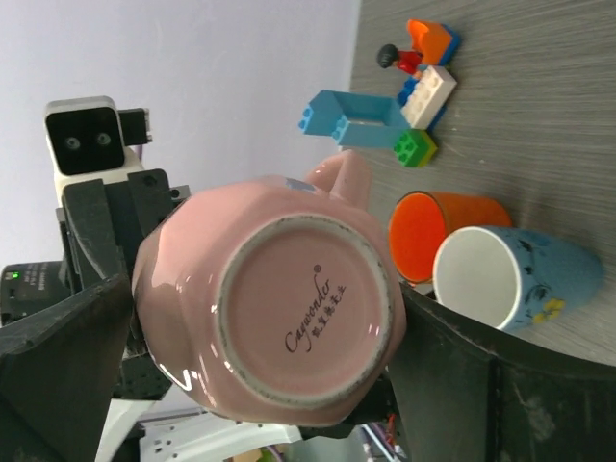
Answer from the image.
(1) If we only count the gripper's forward direction, how far is the orange cup at (431, 214) from the fingertips?
A: 17.8 centimeters
B: 49.5 centimeters
C: 25.0 centimeters
D: 35.2 centimeters
Solution: A
(2) How far away along the pointing direction is the light blue cup at (513, 274) from the gripper fingertips?
A: 16.2 centimeters
B: 3.6 centimeters
C: 7.6 centimeters
Solution: C
(3) For alignment with the light blue cup at (513, 274), what lateral step should the arm take?
A: right 17.4 centimeters
B: left 17.4 centimeters
Solution: A
